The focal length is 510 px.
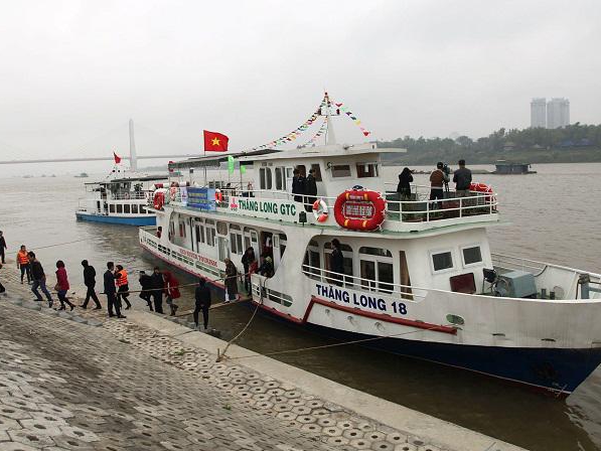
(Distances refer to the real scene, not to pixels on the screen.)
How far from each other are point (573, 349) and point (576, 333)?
1.10ft

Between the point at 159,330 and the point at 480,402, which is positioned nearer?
the point at 480,402

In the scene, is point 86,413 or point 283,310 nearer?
point 86,413

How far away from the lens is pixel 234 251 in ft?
49.7

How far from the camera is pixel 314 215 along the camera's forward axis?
11222mm

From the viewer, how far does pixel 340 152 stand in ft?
38.4

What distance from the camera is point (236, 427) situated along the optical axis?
6731 millimetres

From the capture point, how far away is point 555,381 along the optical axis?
889 centimetres

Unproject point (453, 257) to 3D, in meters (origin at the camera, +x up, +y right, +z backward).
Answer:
(-0.66, 3.16, -10.58)

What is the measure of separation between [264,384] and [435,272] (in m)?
4.13

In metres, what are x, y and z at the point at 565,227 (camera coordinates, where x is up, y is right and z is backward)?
(-0.09, 15.55, -30.16)

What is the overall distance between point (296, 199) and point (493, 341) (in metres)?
5.51

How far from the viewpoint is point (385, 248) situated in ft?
34.2

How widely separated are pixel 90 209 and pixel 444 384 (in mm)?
38870

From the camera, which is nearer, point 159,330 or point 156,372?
point 156,372

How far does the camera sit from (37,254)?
2808 centimetres

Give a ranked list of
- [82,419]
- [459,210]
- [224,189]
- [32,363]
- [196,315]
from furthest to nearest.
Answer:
[224,189] > [196,315] > [459,210] > [32,363] > [82,419]

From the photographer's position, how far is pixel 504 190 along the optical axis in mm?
55919

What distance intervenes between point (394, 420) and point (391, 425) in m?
0.19

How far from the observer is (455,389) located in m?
9.69

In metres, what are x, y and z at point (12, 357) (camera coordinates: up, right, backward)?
(-1.84, -3.99, -7.05)

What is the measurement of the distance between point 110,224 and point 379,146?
32.7 metres

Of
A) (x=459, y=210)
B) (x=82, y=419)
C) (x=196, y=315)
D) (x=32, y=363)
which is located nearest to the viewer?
(x=82, y=419)
